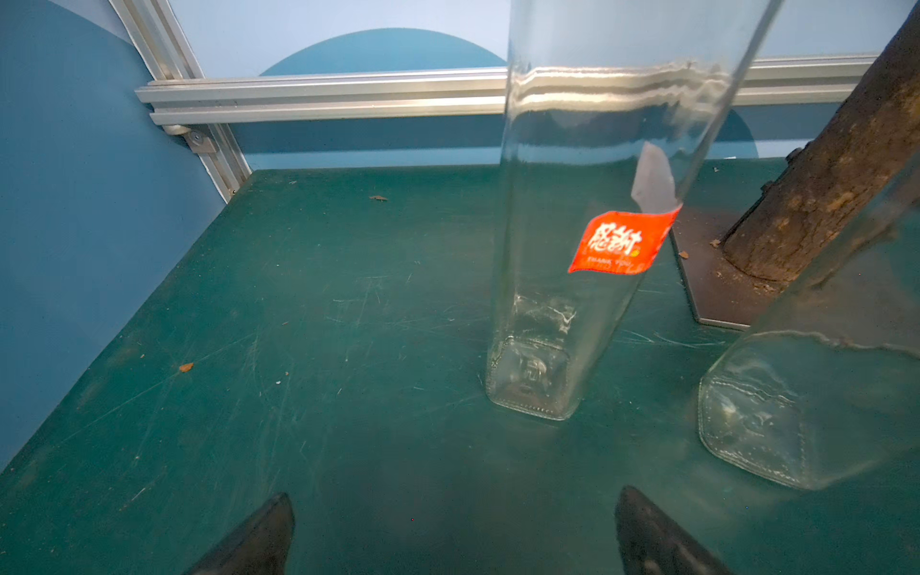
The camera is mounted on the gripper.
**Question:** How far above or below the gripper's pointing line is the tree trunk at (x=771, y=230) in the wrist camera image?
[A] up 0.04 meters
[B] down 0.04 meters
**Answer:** A

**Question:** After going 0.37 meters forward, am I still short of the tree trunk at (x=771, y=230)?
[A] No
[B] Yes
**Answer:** A

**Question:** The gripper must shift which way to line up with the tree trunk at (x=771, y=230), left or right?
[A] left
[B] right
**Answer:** B

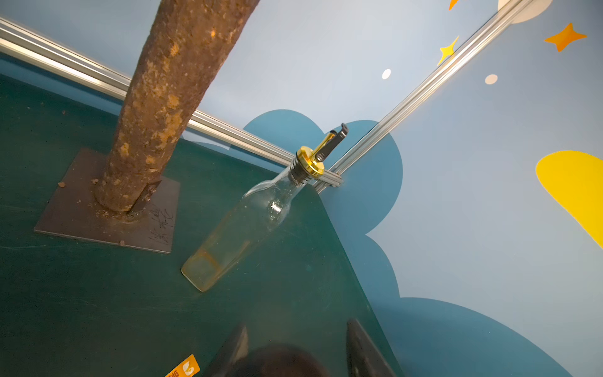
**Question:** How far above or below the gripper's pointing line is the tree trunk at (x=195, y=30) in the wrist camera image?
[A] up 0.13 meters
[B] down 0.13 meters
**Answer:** A

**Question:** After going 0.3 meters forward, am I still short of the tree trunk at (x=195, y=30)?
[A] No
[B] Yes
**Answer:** A

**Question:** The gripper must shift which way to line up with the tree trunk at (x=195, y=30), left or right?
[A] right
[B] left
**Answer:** B

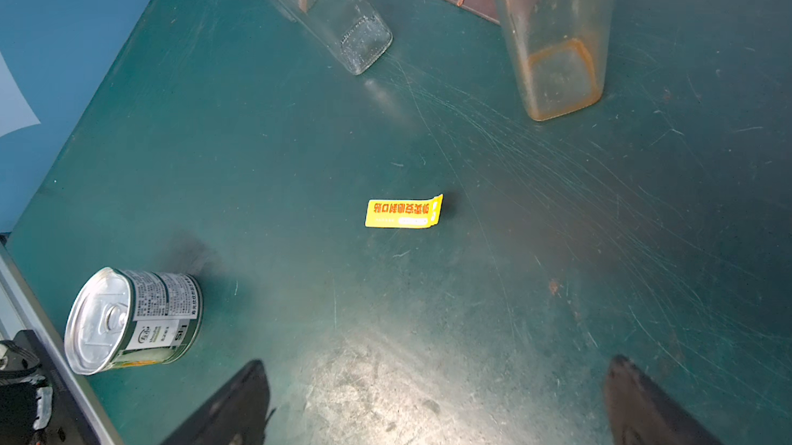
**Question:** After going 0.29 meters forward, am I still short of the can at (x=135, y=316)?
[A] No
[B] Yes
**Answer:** A

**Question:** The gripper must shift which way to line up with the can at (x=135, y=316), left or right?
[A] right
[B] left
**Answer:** B

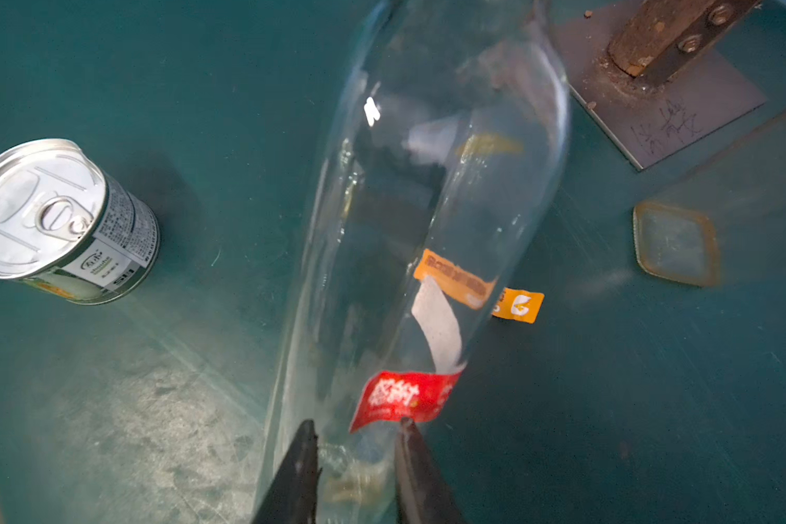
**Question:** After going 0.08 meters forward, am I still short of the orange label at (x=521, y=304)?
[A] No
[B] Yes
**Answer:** B

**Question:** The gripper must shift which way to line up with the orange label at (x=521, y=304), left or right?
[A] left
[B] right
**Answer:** B

